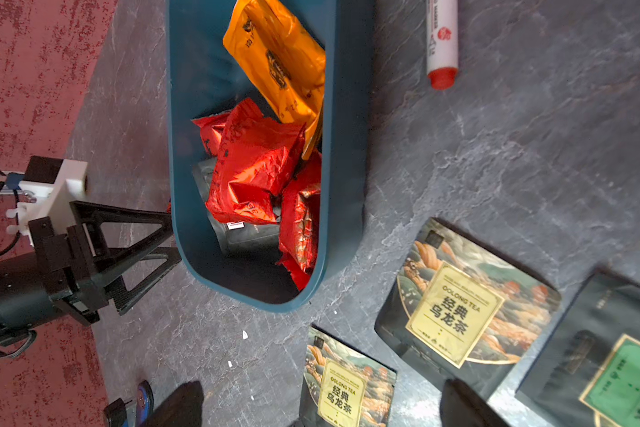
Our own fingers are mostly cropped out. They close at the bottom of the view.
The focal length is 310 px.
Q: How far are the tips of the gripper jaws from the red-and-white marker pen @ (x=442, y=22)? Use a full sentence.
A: The straight-line distance between the gripper tips and the red-and-white marker pen @ (x=442, y=22) is 18.2 cm.
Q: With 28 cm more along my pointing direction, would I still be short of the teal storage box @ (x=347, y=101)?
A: No
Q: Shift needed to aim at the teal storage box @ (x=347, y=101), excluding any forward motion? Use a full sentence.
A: Pointing the fingers straight at the teal storage box @ (x=347, y=101) calls for a shift of 1.5 cm to the right and 7.0 cm up.
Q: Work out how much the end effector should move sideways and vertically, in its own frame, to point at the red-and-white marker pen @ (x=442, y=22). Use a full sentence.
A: The gripper should go 6.6 cm to the right and 10.6 cm up.
